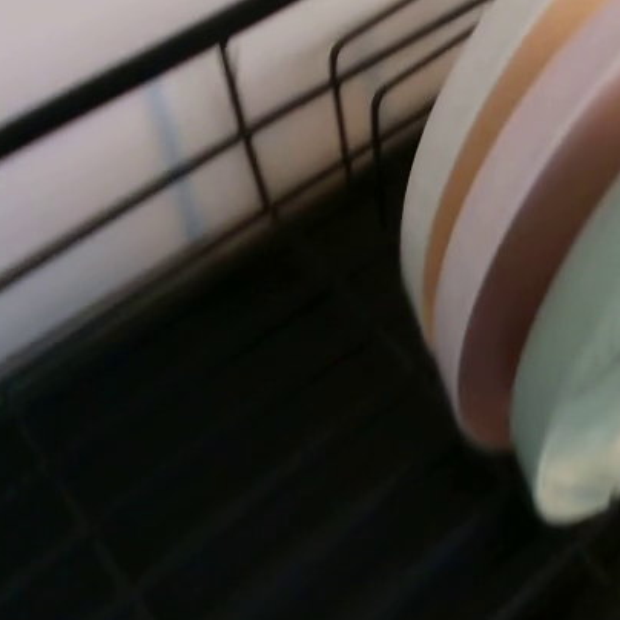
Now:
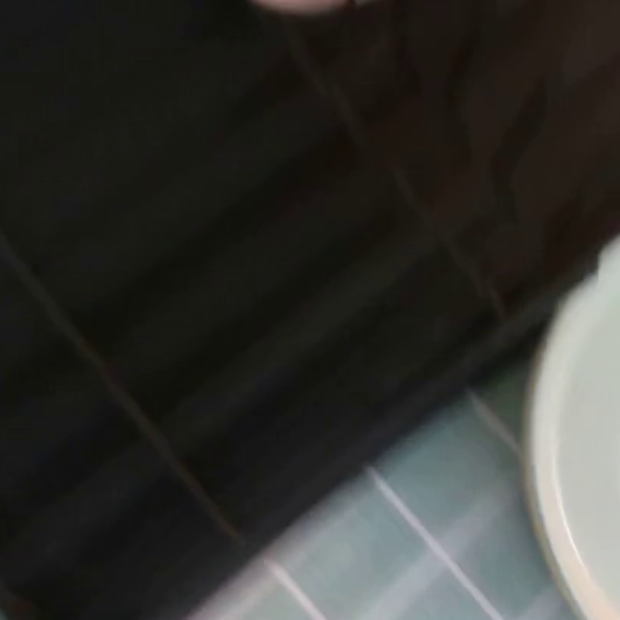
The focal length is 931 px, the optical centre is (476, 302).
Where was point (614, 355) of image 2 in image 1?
out of view
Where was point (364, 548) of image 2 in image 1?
out of view
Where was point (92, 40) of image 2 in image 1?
[336, 488]
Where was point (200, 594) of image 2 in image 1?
out of view
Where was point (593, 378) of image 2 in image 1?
out of view
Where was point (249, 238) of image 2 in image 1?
out of view
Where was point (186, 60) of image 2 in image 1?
[427, 501]
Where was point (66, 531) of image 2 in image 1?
out of view
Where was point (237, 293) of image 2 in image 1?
out of view
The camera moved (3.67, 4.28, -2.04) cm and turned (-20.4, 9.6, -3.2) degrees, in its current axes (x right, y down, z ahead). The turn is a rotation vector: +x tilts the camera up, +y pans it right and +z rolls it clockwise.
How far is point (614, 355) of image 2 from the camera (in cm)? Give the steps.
Match in image 1: out of view, so can't triangulate
Depth by eye ≈ 37.1 cm
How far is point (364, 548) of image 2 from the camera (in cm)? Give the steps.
Match in image 1: out of view, so can't triangulate
Depth by eye ≈ 36.3 cm
